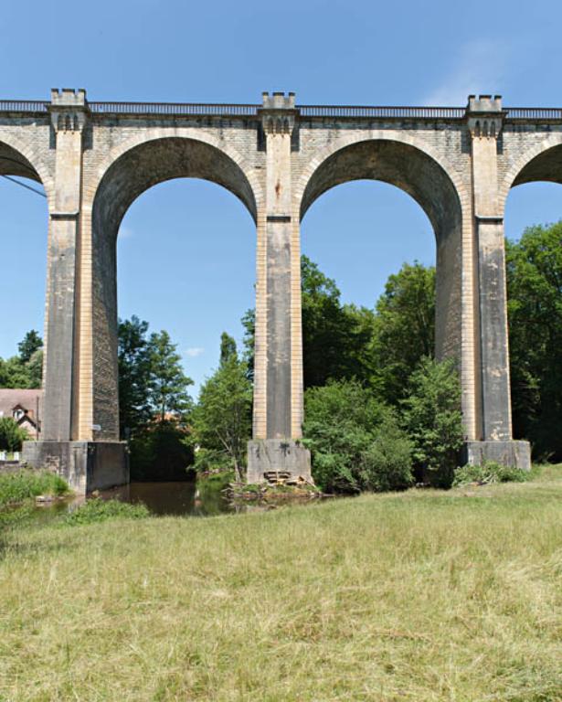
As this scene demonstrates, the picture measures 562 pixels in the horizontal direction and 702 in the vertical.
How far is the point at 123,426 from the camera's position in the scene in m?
39.7

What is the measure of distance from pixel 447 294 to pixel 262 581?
2201 centimetres

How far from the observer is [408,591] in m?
5.92

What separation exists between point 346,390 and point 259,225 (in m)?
8.47

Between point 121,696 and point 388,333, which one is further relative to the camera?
point 388,333

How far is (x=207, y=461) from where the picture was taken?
3012cm

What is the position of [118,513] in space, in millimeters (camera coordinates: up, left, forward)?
(-4608, 4621, 15461)

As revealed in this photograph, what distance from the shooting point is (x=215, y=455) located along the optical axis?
2981cm

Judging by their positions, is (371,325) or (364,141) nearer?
(364,141)

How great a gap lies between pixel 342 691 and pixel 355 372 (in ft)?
112

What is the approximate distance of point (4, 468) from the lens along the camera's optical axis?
21141mm

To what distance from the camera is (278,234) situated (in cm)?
2430

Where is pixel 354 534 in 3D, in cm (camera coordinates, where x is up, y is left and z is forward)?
(-319, -127, 946)

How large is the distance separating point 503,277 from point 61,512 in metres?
19.8

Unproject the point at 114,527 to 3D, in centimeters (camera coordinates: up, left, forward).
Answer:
(-400, 376, 1231)

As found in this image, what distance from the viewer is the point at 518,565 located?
22.5ft

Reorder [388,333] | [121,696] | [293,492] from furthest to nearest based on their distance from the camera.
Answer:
[388,333], [293,492], [121,696]

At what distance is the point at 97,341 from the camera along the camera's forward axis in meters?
24.7

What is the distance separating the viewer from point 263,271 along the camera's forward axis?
24.5 metres

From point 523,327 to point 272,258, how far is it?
1841 cm

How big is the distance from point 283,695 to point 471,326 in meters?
22.2

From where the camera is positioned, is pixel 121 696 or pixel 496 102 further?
pixel 496 102

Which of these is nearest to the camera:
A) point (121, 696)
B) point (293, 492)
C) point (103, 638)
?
point (121, 696)
